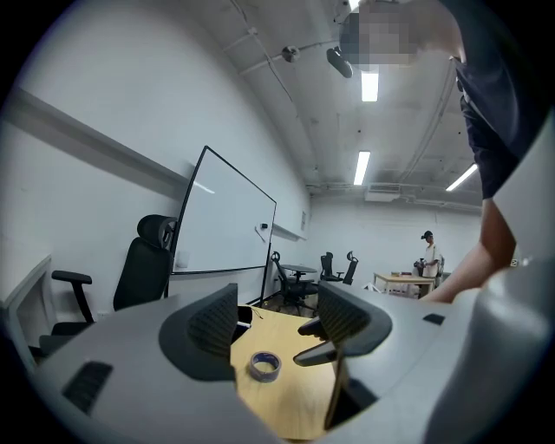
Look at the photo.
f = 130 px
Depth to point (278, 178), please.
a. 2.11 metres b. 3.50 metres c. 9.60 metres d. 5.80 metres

a. 2.11 metres

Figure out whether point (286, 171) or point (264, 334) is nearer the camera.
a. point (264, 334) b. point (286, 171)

a. point (264, 334)

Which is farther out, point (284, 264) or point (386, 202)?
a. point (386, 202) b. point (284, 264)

a. point (386, 202)

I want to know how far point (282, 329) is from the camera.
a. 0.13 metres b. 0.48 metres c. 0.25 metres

b. 0.48 metres

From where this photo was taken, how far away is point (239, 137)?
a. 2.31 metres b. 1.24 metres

b. 1.24 metres

